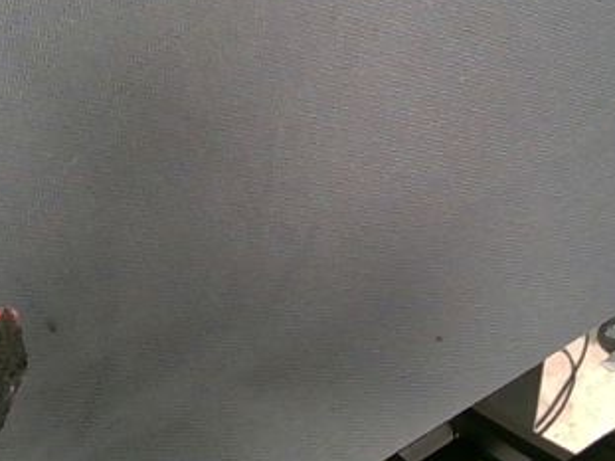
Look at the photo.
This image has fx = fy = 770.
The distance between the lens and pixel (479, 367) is 23.5 cm.
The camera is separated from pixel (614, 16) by 21.8 cm.
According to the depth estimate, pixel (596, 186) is 23.2 cm from the camera.
